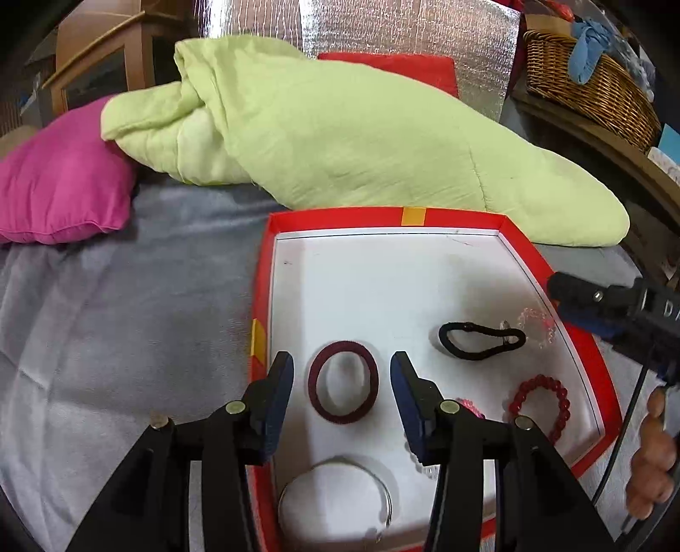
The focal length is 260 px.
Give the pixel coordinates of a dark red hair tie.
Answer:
(315, 384)

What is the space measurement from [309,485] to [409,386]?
3.50 inches

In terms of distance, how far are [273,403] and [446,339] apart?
0.412 feet

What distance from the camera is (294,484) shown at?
115mm

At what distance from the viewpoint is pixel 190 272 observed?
225 millimetres

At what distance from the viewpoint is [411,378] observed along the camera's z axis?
9.2cm

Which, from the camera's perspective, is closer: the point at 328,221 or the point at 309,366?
the point at 309,366

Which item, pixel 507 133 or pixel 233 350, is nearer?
pixel 233 350

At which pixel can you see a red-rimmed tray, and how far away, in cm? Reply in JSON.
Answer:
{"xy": [262, 297], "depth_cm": 17.6}

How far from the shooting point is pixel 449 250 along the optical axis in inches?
9.42

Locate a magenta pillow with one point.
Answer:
(60, 187)

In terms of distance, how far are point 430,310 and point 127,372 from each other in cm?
24.7

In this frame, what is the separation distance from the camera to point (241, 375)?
0.159 metres

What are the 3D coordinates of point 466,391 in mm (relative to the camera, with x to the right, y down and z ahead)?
(84, 66, 149)

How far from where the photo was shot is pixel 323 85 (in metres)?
0.191

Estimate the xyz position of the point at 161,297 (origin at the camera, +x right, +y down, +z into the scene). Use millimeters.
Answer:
(-165, 5, 202)

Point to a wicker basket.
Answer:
(595, 85)

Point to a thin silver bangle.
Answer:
(385, 493)

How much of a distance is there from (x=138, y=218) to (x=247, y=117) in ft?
0.713

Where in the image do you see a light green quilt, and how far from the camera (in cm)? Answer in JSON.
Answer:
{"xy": [361, 140], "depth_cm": 21.2}

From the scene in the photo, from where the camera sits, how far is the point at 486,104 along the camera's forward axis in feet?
1.956

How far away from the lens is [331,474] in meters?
0.119
